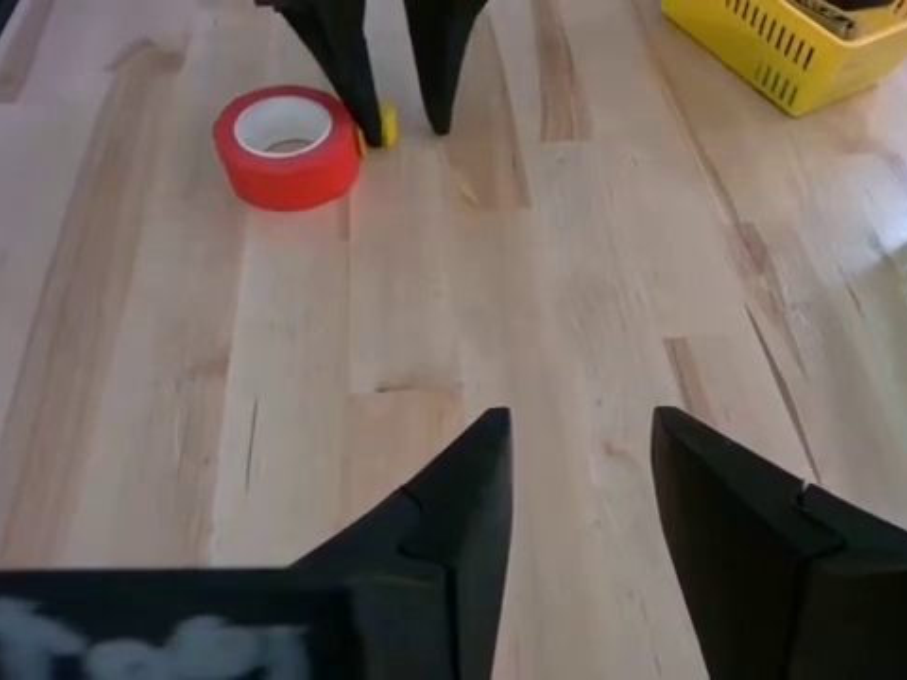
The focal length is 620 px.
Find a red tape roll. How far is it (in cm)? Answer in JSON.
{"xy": [286, 180], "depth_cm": 27.3}
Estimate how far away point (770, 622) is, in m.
0.066
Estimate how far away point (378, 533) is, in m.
0.064
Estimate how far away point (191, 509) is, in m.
0.209
